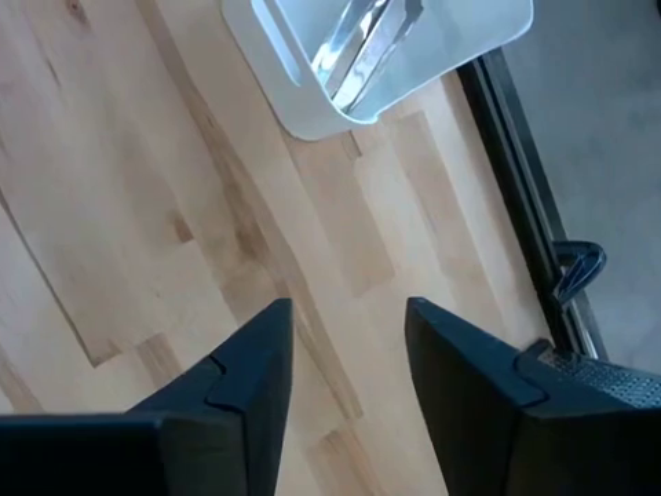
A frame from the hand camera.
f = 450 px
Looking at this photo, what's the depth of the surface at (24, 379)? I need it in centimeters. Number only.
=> 24.4
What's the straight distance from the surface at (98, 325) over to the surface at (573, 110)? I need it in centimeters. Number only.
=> 204.0
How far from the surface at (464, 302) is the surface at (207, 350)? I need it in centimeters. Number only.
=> 22.6
